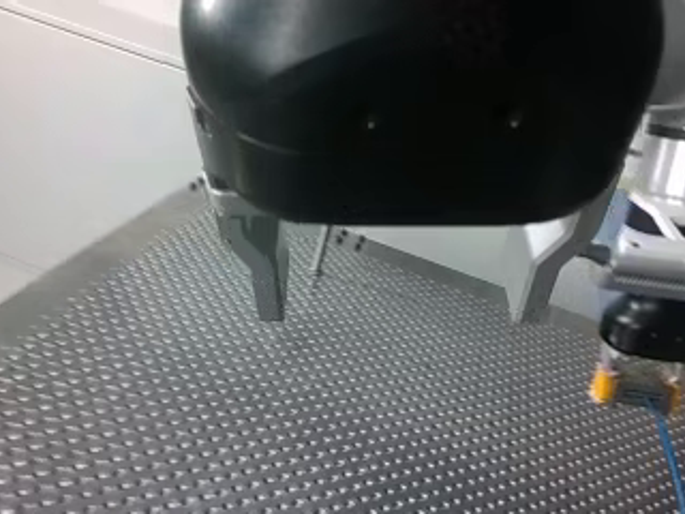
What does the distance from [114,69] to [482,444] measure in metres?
1.331

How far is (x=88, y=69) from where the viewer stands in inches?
63.96

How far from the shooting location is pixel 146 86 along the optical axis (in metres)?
1.585

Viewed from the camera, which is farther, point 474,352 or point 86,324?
point 474,352

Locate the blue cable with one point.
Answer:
(673, 467)

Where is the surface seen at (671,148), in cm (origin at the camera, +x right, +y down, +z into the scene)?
(23.1, -7.6, 45.9)

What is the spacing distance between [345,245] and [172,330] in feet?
1.154

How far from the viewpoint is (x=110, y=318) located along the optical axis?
0.683 metres

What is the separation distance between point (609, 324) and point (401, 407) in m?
0.247

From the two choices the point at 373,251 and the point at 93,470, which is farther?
the point at 373,251

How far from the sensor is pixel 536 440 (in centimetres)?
68.9

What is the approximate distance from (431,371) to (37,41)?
140.2 centimetres

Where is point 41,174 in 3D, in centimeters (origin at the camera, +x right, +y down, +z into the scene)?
(-82.5, -22.5, 180.9)

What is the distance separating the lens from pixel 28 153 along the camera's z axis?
5.879ft

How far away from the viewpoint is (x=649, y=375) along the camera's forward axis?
0.507m

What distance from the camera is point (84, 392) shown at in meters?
0.582

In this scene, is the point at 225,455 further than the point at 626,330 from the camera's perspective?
Yes

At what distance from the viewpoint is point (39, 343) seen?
0.622 meters
